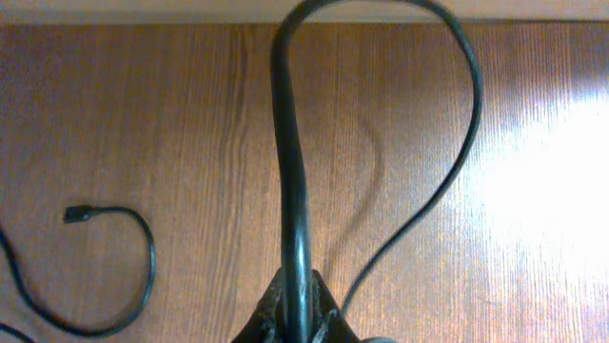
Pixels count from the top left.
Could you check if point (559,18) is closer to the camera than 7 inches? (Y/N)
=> N
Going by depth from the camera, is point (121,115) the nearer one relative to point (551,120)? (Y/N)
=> N
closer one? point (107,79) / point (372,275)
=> point (372,275)
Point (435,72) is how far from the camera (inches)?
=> 11.4
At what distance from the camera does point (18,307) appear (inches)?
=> 11.8
